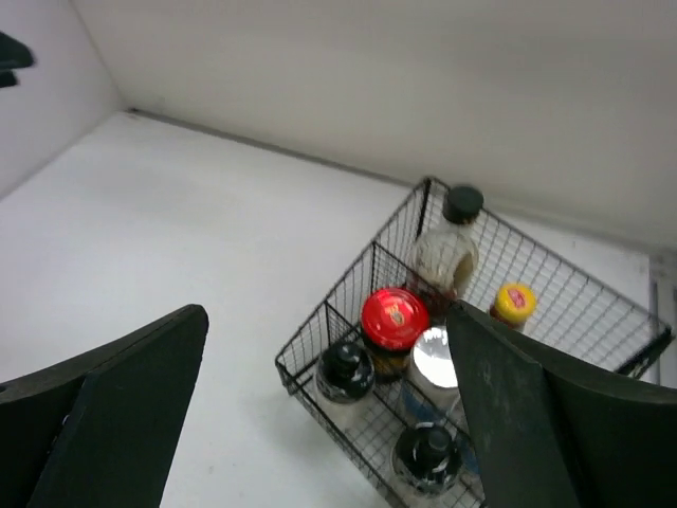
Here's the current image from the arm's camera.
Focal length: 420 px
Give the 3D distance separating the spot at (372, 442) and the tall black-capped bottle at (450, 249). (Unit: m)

0.260

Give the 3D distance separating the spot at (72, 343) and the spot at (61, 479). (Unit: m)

0.618

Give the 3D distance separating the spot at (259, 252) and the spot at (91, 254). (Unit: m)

0.281

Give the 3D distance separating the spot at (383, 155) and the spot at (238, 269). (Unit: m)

0.327

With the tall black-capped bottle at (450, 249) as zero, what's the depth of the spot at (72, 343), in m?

0.195

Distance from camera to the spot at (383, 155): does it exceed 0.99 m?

no

